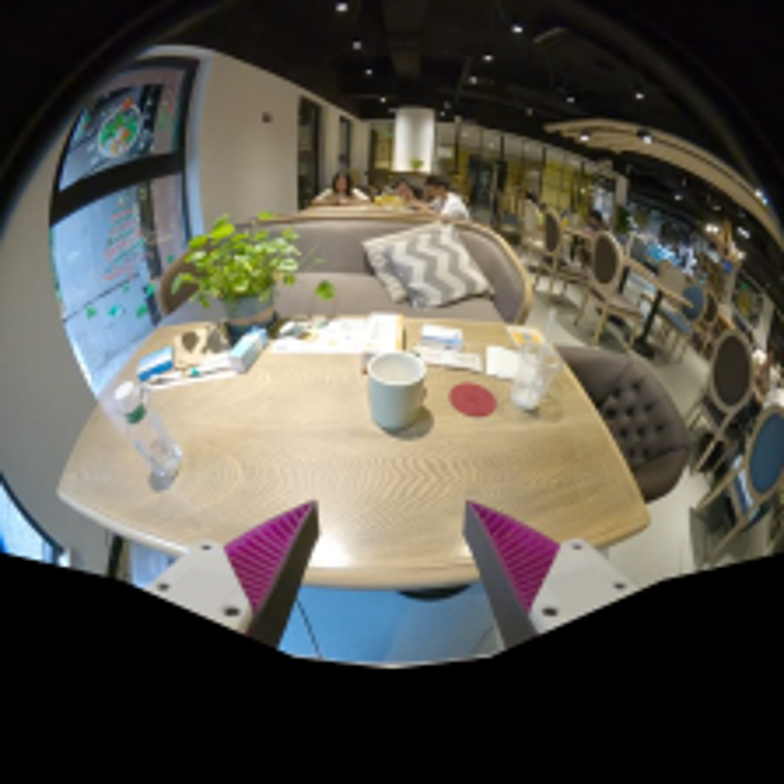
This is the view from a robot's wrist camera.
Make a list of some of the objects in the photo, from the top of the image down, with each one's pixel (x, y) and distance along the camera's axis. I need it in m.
1. gray sofa: [334, 239]; 1.441 m
2. gray chevron pillow: [376, 250]; 1.396 m
3. wooden chair: [607, 260]; 1.785 m
4. wooden chair: [554, 264]; 2.483 m
5. gray chevron pillow: [435, 267]; 1.292 m
6. green potted plant: [239, 267]; 0.552 m
7. blue tissue pack: [250, 344]; 0.587 m
8. blue tissue pack: [162, 358]; 0.559 m
9. clear drinking glass: [540, 362]; 0.480 m
10. white mug: [397, 393]; 0.437 m
11. red round coaster: [474, 400]; 0.551 m
12. clear plastic bottle: [155, 446]; 0.342 m

